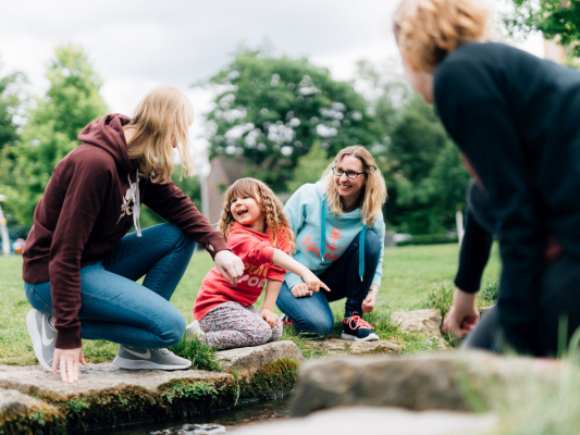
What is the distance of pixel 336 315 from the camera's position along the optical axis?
17.4 ft

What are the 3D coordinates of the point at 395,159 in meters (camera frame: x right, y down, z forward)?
(7.20, -3.97, 42.28)

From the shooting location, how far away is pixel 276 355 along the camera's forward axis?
383cm

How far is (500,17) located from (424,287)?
396 cm

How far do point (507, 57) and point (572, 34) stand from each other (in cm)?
764

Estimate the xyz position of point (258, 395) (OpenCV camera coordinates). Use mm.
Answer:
(-188, 1058, 3671)

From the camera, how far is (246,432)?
1.37 meters

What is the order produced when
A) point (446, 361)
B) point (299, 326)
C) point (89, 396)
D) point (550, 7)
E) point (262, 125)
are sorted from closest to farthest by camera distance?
1. point (446, 361)
2. point (89, 396)
3. point (299, 326)
4. point (550, 7)
5. point (262, 125)

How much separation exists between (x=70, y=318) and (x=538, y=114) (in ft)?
7.21

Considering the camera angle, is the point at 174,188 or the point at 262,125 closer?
the point at 174,188

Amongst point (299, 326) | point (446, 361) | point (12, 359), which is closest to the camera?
point (446, 361)

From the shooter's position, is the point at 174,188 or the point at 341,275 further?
the point at 341,275

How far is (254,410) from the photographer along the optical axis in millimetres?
3450

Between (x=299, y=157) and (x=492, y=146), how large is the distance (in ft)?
117

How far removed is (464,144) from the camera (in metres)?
1.73

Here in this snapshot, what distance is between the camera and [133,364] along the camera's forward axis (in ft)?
11.1

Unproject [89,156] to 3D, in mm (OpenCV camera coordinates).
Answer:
(-991, -304, 3042)

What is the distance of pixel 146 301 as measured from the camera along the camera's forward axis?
3.18 meters

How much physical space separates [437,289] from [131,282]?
3533mm

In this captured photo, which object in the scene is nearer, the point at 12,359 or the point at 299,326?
the point at 12,359

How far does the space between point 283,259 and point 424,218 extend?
38766 mm

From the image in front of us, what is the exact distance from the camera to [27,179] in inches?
963

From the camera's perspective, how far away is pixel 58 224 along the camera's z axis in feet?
9.79
